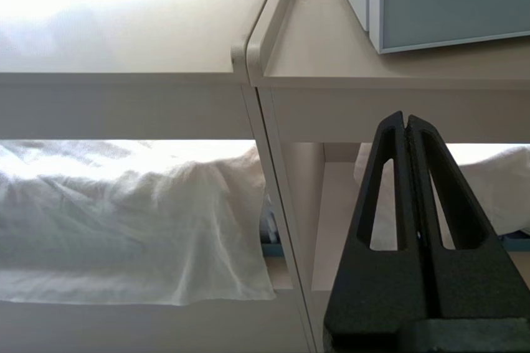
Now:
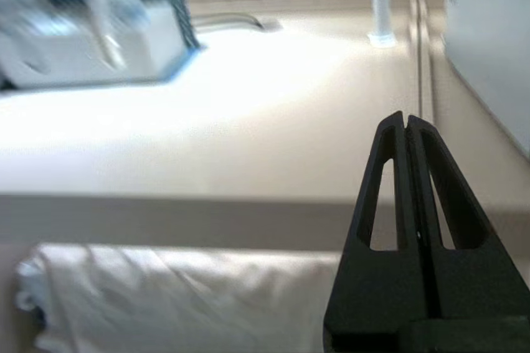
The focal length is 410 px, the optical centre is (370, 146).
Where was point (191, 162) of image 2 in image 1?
[12, 41]
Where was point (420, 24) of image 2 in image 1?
out of view
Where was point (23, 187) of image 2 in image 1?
out of view
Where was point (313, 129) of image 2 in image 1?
[160, 12]
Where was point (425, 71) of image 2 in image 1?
out of view
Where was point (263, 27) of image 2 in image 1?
out of view
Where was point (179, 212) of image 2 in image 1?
out of view
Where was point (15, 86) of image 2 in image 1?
out of view
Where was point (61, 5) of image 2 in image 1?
out of view
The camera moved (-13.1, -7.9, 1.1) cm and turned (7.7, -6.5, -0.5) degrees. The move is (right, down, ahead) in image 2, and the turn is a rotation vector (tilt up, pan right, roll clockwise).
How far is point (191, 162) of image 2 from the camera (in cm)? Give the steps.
In image 1: (12, 41)
Lens distortion: small
Corrected for the turn = (12, 41) rotated by (-7.7, 6.5, 0.5) degrees = (94, 102)
Disparity in x = 94 − 191 = -97 px
Pixels from centre = 94 − 370 = -276 px
Depth = (focal length × move right − pixels from centre × move ahead) ÷ disparity = (410 × (-13.1) − (-276) × 1.1) ÷ (-97) = (-5371 − (-303.6)) ÷ (-97) = -5067.4 ÷ (-97) = 52.2 cm
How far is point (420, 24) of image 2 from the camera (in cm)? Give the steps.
In image 1: out of view, so can't triangulate
Depth ≈ 82.9 cm
